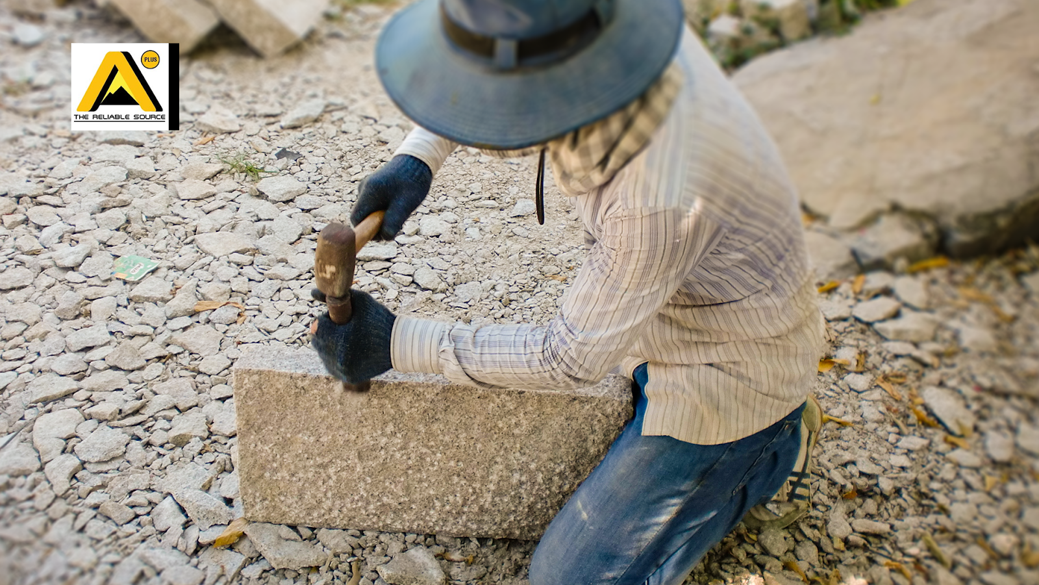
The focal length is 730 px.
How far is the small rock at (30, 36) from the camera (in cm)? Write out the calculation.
Edges: (12, 35), (44, 35)
True size ≈ 16.2 cm
Apparent size = 44 − 12 = 32 px
Distance = focal length × true size / apparent size = 730 × 16.2 / 32 = 369.6 cm
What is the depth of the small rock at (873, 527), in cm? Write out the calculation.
Edges: (851, 523), (890, 529)
True size ≈ 10.5 cm
Apparent size = √((890 − 851)² + (529 − 523)²) = 39 px
Distance = focal length × true size / apparent size = 730 × 10.5 / 39 = 196.5 cm
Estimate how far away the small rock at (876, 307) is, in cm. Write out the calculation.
Edges: (853, 316), (899, 302)
True size ≈ 18.0 cm
Apparent size = √((899 − 853)² + (316 − 302)²) = 48 px
Distance = focal length × true size / apparent size = 730 × 18.0 / 48 = 273.8 cm
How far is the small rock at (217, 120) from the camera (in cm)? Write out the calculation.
Edges: (198, 118), (240, 129)
True size ≈ 14.5 cm
Apparent size = √((240 − 198)² + (129 − 118)²) = 43 px
Distance = focal length × true size / apparent size = 730 × 14.5 / 43 = 246.2 cm
